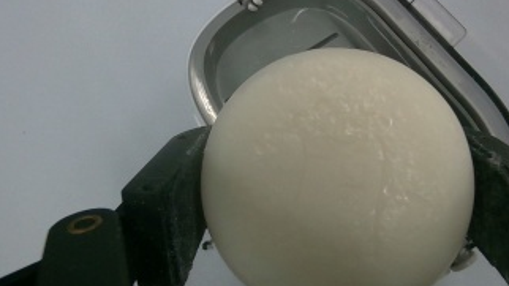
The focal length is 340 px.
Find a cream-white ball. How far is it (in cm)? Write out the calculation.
Position in the image: (337, 176)
Opposite edges: (203, 184), (473, 184)
Apparent size = 473 - 203 = 270 px
Physical size ≈ 6.4 cm
Depth = focal length × physical size / apparent size = 340 × 6.4 / 270 = 8.1 cm
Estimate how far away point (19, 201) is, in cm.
19.4
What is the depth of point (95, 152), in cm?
19.2
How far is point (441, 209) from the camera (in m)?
0.07
